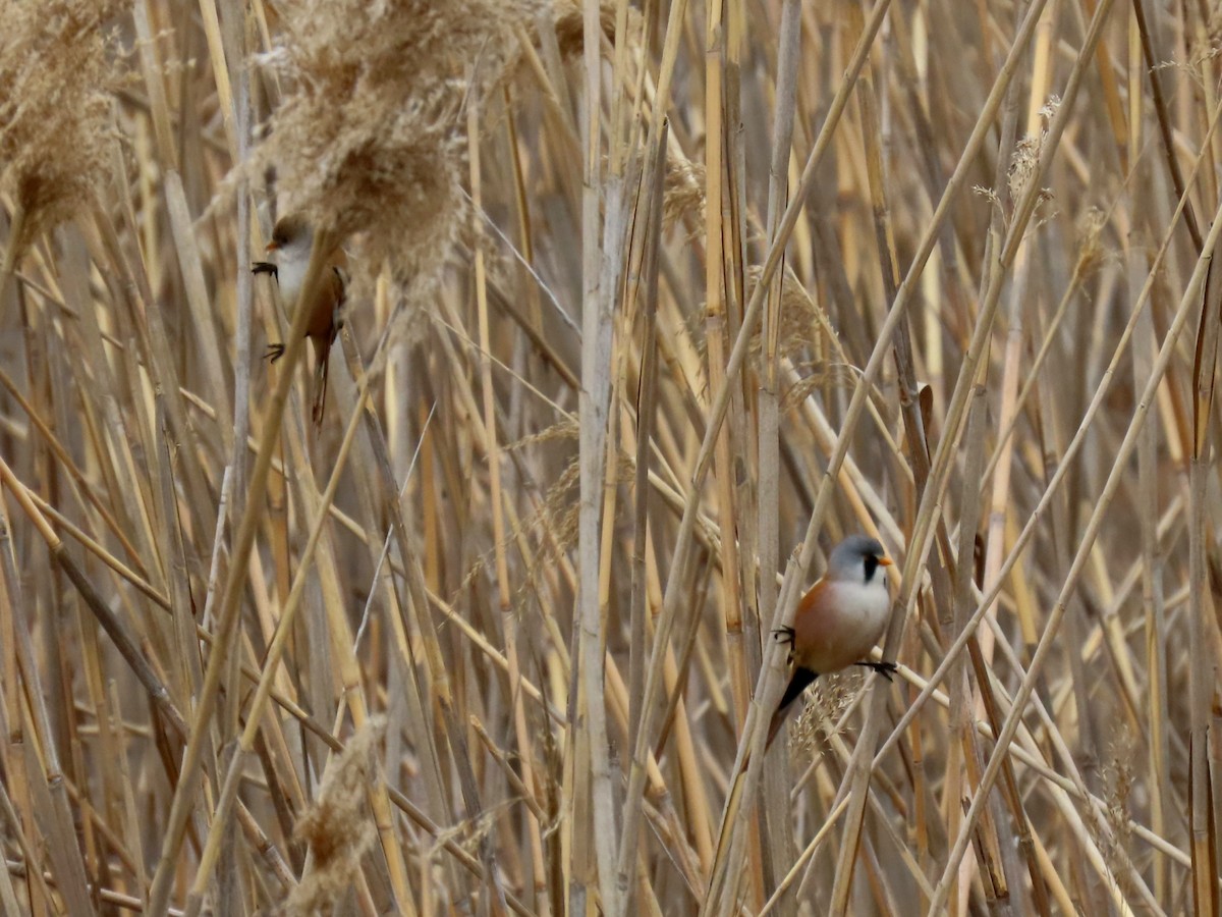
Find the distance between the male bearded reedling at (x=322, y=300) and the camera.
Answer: 119.7 cm
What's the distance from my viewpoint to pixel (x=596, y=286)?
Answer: 98.4 cm
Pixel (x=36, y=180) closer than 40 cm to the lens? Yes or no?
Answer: no
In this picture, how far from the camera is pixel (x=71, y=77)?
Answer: 87.4 cm
